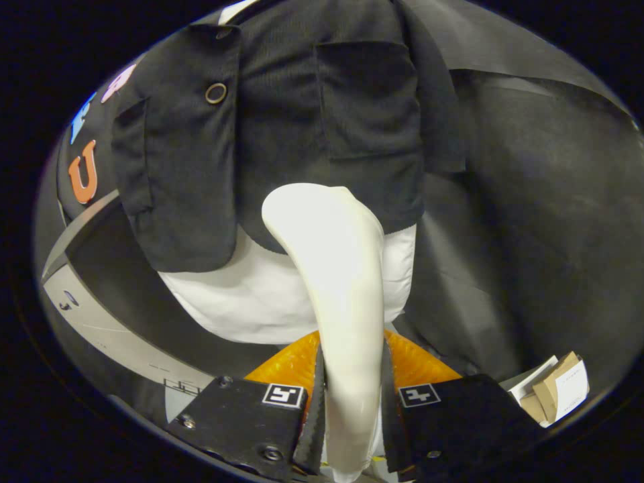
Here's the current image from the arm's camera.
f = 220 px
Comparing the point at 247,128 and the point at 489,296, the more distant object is the point at 489,296.
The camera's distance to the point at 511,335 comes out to 382 millimetres.
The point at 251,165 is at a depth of 159 millimetres.
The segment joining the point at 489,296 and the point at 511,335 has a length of 171 millimetres.
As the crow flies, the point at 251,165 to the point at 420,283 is 743 millimetres.
